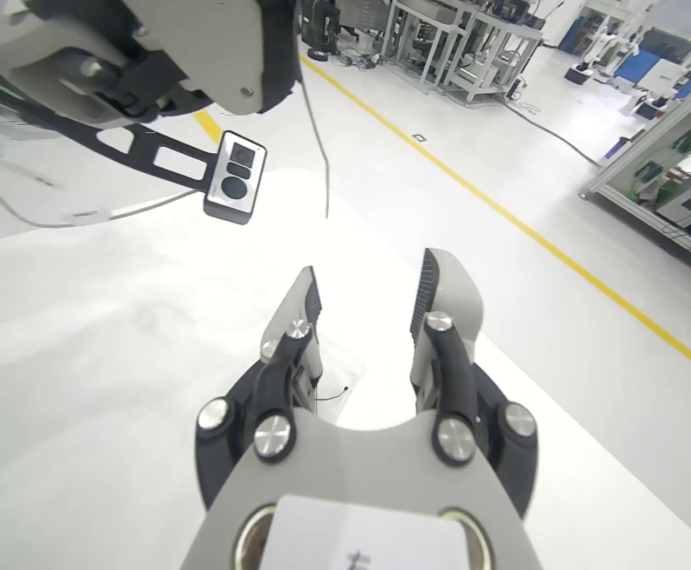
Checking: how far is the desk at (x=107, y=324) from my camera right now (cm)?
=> 29.0
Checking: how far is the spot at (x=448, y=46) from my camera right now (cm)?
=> 297.2
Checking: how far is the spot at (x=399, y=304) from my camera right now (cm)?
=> 42.2
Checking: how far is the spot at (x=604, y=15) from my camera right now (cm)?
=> 452.8
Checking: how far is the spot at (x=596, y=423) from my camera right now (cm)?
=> 112.4
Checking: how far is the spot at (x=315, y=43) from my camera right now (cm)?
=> 298.6
